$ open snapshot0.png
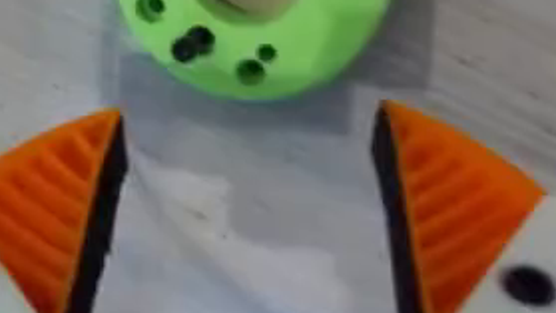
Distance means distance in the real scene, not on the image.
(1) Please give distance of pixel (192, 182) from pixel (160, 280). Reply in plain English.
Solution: I get 5 centimeters.
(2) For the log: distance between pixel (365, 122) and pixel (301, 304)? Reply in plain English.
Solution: Straight line: 8 centimeters.
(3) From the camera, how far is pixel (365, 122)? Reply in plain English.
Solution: Estimated at 26 centimeters.
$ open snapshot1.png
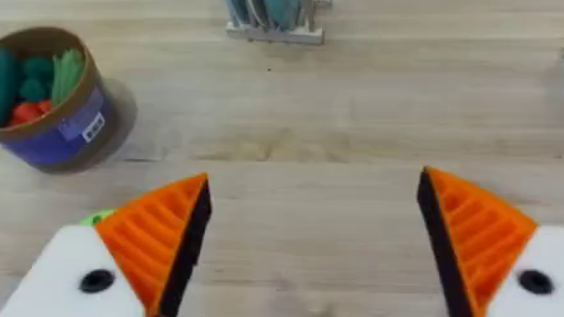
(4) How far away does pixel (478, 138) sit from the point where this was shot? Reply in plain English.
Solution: I'd say 50 centimeters.
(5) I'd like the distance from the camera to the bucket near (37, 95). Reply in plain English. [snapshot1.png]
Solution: It's 51 centimeters away.
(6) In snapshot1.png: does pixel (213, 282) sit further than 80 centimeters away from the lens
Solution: No.
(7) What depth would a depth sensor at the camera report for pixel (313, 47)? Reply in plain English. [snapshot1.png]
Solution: About 59 centimeters.
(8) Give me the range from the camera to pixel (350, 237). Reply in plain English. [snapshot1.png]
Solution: I'd estimate 46 centimeters.
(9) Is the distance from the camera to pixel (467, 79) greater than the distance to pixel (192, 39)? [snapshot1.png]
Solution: No.
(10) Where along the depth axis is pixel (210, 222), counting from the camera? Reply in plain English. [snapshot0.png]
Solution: The depth is 28 centimeters.
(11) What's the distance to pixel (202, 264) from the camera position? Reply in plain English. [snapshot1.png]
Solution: Around 46 centimeters.
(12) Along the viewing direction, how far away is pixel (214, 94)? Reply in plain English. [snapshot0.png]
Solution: Around 26 centimeters.
